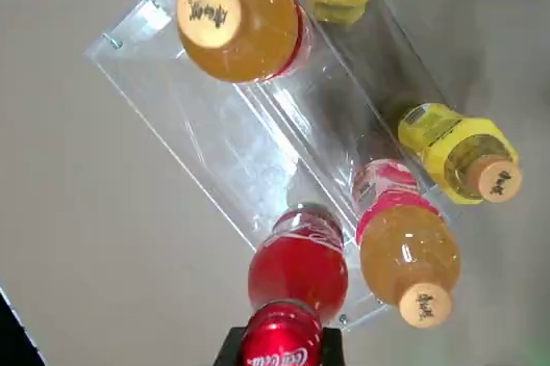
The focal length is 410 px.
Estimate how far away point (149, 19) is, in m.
0.292
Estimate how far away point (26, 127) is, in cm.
50.1
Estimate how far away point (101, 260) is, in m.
0.565
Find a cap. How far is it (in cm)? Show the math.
Location: (281, 344)
Edges: (243, 344), (320, 349)
Span in pixels = √((320 - 243)² + (349 - 344)²) = 77 px
Actual span ≈ 2.6 cm
Depth = focal length · actual span / span in pixels = 410 · 2.6 / 77 = 13.8 cm
